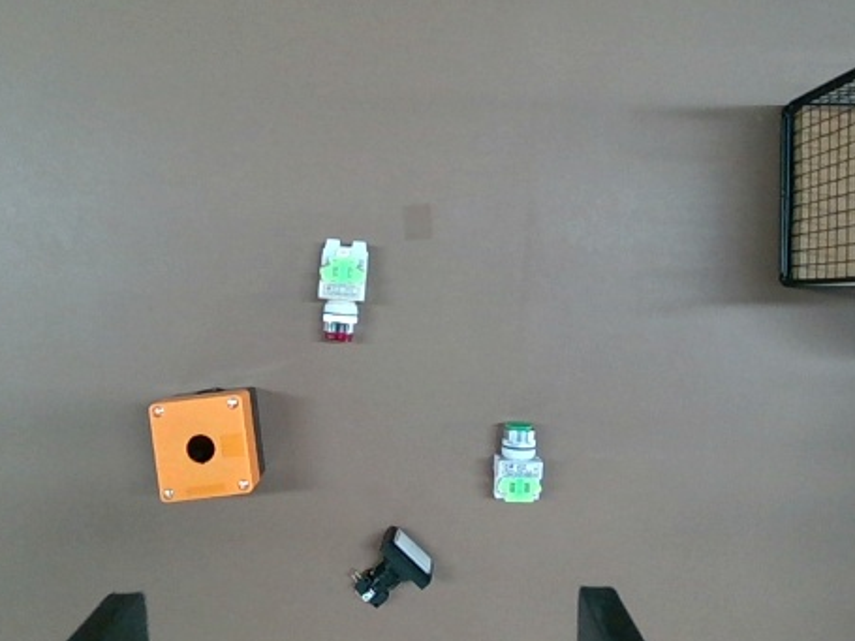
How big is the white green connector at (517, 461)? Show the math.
Physical span ≈ 6.7 cm
Opposite edges: (517, 422), (517, 502)
Span in the image = 502 − 422 = 80 px
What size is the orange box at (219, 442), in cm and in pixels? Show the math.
Physical span ≈ 7.9 cm
Opposite edges: (155, 451), (259, 438)
Span in the image = √((259 − 155)² + (451 − 438)²) = 105 px
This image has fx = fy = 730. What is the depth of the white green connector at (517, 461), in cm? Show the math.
Distance from the camera = focal length × physical span / span in the image = 730 × 6.7 / 80 = 61.1 cm
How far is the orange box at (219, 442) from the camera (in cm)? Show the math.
Distance from the camera = focal length × physical span / span in the image = 730 × 7.9 / 105 = 54.9 cm
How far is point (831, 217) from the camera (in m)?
0.58
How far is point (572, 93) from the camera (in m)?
0.62
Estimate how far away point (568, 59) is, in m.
0.62
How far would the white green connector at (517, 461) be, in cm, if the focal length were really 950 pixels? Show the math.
Distance from the camera = focal length × physical span / span in the image = 950 × 6.7 / 80 = 79.6 cm
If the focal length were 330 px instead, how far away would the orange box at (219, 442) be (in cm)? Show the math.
Distance from the camera = focal length × physical span / span in the image = 330 × 7.9 / 105 = 24.8 cm
